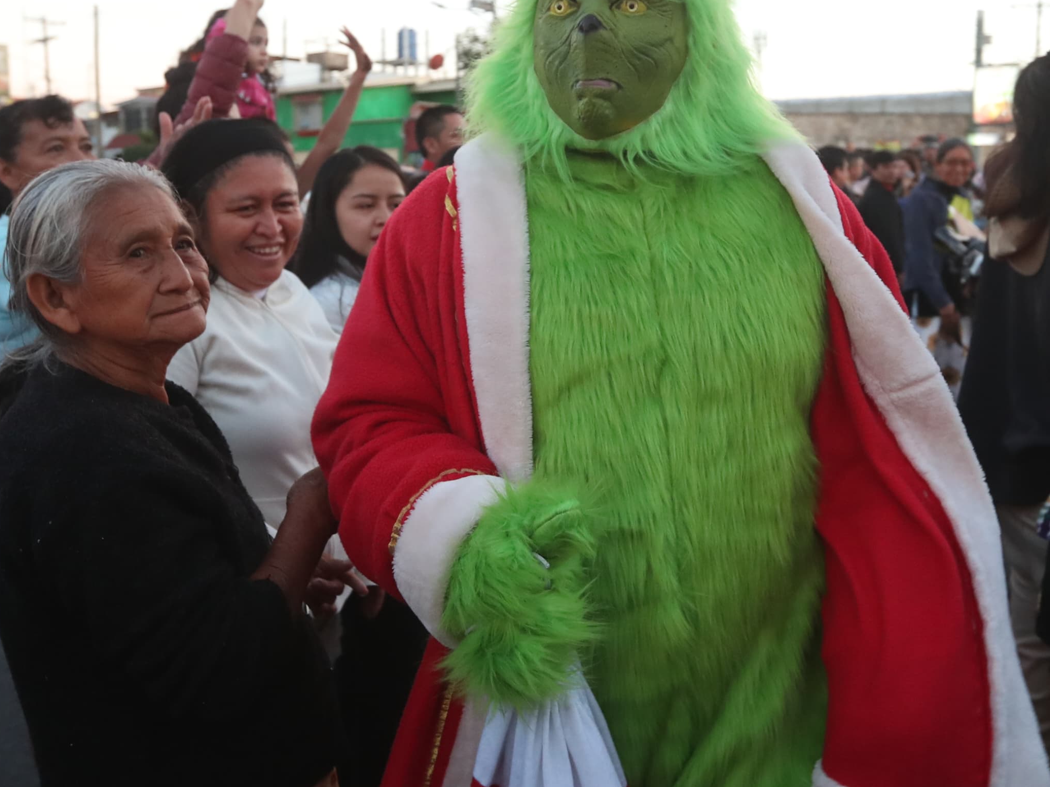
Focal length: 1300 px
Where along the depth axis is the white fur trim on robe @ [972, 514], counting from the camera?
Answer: 1.43 meters
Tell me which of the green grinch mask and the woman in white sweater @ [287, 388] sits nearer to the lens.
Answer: the green grinch mask
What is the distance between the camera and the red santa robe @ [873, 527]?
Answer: 1.43 meters
